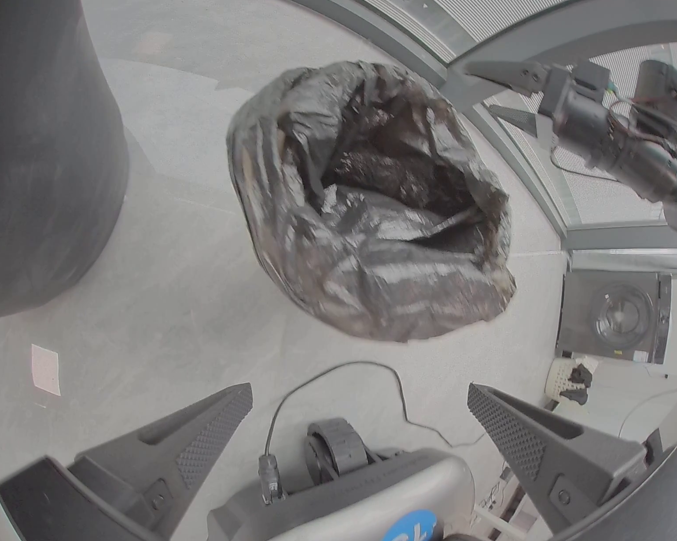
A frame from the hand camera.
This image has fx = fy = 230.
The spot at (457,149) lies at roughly 19cm from the camera.
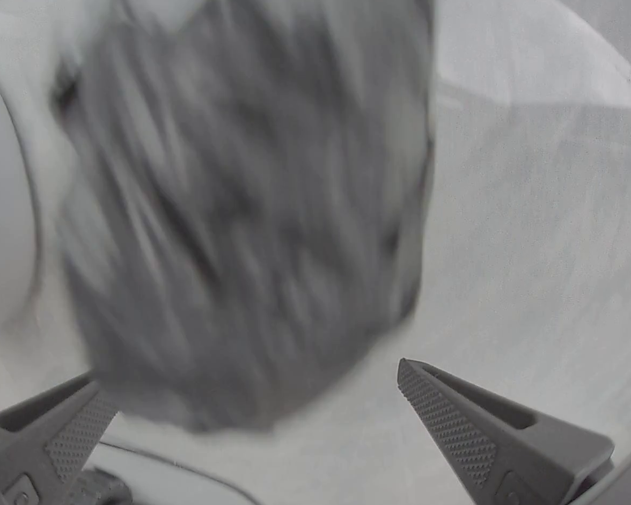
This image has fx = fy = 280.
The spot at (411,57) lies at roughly 8cm from the camera.
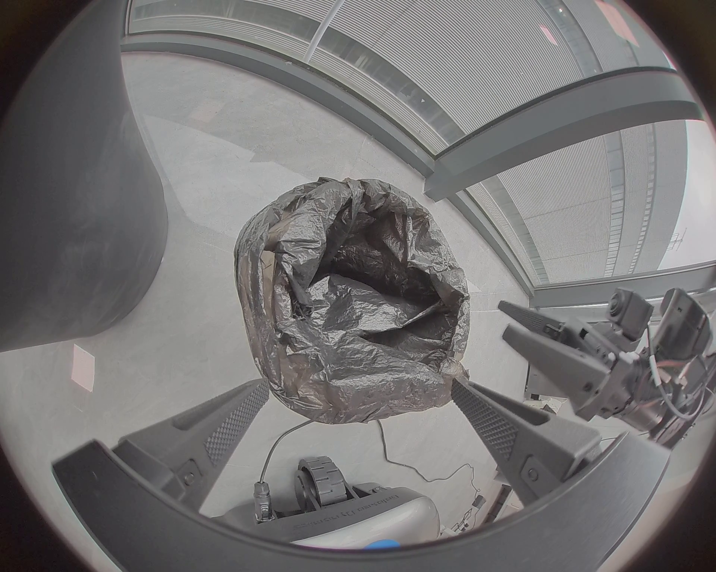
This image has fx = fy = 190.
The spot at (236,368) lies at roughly 29cm from the camera.
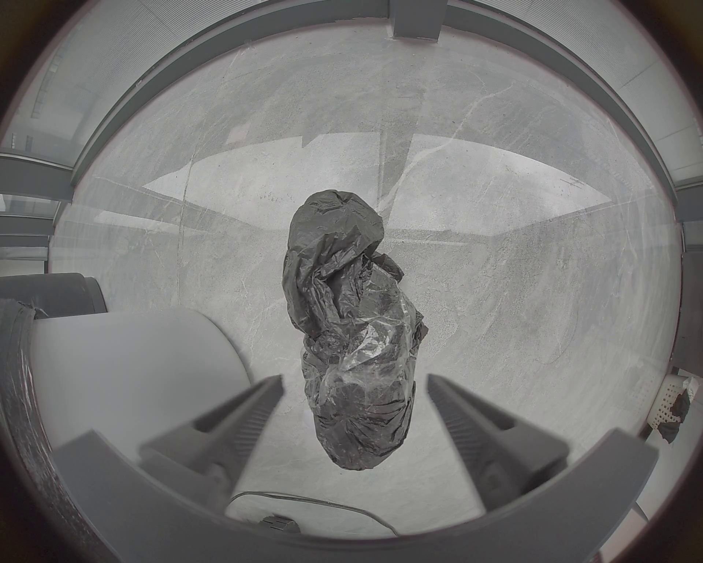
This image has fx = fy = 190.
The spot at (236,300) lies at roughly 18cm from the camera.
